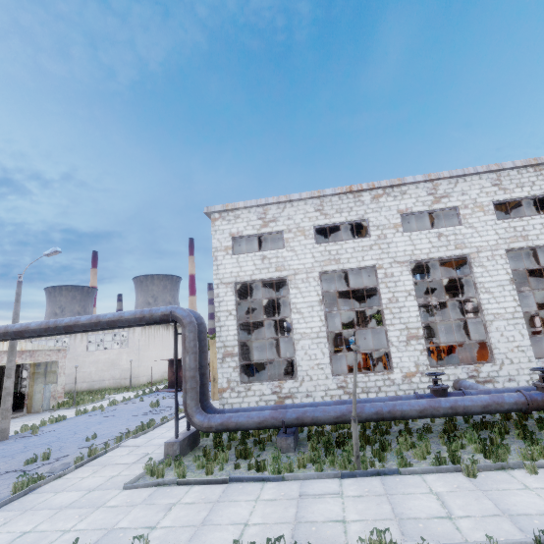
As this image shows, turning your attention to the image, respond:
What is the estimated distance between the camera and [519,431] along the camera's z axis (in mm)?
9423

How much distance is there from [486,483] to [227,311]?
12158 millimetres

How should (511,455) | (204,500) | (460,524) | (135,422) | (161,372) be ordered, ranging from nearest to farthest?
(460,524), (204,500), (511,455), (135,422), (161,372)

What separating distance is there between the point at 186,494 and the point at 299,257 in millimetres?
11041

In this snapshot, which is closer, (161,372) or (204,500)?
(204,500)

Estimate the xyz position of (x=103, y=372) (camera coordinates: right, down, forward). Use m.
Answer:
(-20.55, 12.29, 39.48)

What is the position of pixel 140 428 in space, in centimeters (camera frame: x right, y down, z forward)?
(-636, 762, 1570)

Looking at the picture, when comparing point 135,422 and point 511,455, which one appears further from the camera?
point 135,422

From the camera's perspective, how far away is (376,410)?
10.3m

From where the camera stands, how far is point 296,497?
7455 mm

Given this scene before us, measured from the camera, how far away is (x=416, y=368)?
1437 centimetres

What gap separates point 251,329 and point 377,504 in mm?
16723

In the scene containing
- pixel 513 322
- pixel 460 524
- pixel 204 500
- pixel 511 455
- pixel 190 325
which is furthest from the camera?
pixel 513 322

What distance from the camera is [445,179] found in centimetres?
1593

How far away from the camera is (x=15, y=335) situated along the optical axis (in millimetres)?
13267

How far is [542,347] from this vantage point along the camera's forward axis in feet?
53.3

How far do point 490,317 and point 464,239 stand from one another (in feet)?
12.8

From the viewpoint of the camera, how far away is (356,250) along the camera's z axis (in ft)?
52.4

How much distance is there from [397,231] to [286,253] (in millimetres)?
5808

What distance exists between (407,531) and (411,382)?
946cm

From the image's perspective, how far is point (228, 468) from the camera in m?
9.71

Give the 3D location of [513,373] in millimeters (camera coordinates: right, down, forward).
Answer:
(10718, 4500, 13643)
